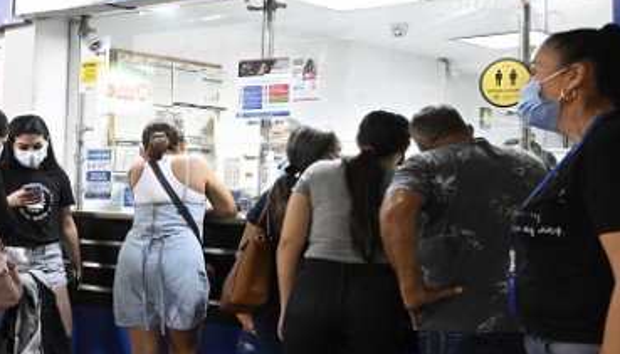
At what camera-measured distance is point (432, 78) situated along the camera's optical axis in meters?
4.93

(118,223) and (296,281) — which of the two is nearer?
(296,281)

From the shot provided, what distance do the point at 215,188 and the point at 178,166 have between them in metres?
0.20

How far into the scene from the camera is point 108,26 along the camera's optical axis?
515 centimetres

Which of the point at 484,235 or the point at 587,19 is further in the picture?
the point at 587,19

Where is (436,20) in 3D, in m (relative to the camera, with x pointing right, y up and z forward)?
(0.59, 0.75, 4.70)

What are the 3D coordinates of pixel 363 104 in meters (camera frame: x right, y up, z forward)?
(0.29, 0.40, 5.42)

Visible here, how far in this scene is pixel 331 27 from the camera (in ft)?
16.6

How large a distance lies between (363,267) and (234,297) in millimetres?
620

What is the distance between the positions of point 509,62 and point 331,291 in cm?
120

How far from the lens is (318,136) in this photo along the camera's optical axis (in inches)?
139

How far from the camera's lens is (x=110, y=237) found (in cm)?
464

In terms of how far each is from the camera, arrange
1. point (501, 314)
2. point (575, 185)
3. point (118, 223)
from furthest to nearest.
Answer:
point (118, 223), point (501, 314), point (575, 185)

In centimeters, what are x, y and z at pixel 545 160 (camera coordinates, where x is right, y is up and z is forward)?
(85, 6, 359)

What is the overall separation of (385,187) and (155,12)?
2.20 metres

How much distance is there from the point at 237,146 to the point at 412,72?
0.97 metres

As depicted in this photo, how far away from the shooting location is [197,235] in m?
4.09

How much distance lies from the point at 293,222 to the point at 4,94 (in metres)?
2.53

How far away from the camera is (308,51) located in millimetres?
4658

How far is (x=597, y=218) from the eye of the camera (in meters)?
1.74

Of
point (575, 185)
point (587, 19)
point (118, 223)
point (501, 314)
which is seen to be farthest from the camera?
point (118, 223)

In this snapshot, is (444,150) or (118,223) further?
(118,223)

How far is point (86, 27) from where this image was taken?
516 centimetres
